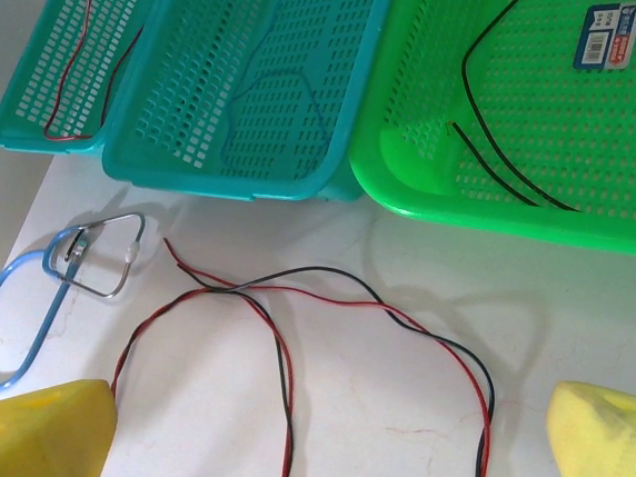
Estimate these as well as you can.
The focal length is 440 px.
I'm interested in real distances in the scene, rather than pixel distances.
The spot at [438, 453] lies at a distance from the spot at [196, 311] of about 259 millimetres.
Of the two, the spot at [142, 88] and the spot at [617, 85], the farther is the spot at [142, 88].
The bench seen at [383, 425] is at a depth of 313 millimetres.
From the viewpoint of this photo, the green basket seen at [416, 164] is 323 millimetres away.
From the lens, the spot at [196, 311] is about 434 millimetres away.
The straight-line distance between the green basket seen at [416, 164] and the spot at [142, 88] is 278 millimetres.
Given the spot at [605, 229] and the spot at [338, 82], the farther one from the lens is the spot at [338, 82].
